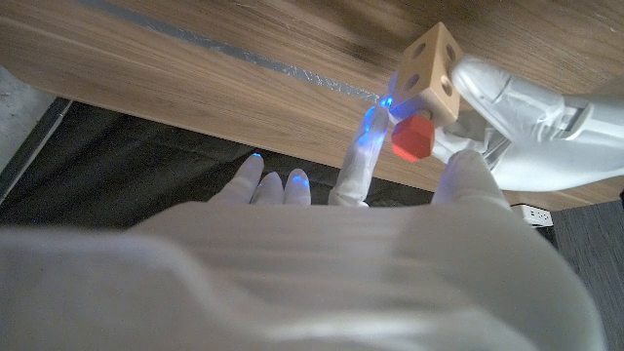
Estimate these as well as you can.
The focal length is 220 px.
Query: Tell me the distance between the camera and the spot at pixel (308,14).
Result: about 25.8 centimeters
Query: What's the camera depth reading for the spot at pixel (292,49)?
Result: about 30.1 centimeters
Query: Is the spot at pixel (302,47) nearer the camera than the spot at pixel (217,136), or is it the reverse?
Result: the spot at pixel (302,47)
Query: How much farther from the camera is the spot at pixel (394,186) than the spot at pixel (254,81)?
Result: about 29.4 centimeters
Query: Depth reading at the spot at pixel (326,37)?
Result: about 28.2 centimeters
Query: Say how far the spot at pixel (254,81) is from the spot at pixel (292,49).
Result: about 9.1 centimeters
